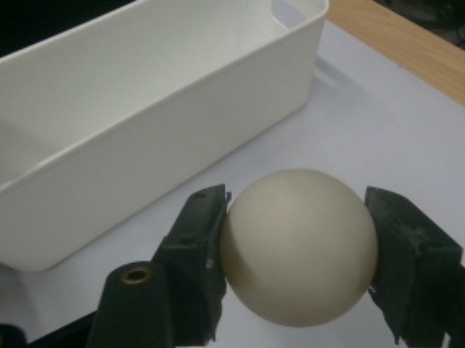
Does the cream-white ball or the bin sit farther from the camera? The bin.
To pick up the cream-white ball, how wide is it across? 1.5 inches
